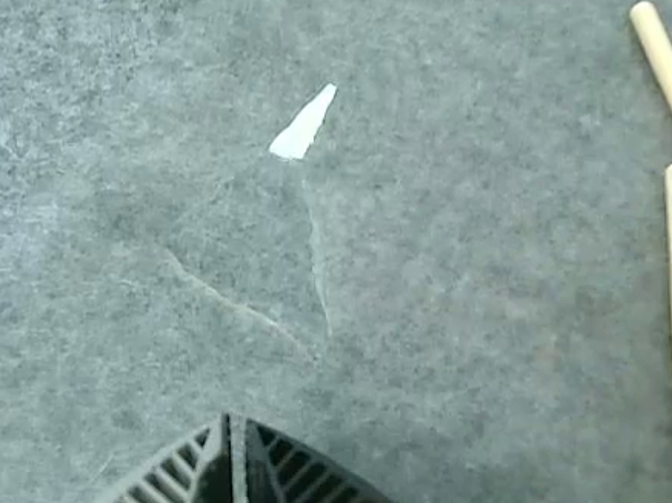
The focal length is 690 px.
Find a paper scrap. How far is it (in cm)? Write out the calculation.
Location: (305, 122)
Endpoints: (280, 158), (336, 94)
Apparent span = sqrt((336 - 280)**2 + (158 - 94)**2) = 85 px
Actual span ~ 2.3 cm
Distance = focal length * actual span / apparent span = 690 * 2.3 / 85 = 18.7 cm
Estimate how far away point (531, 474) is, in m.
0.153
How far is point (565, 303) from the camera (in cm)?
16.3
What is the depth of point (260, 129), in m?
0.179
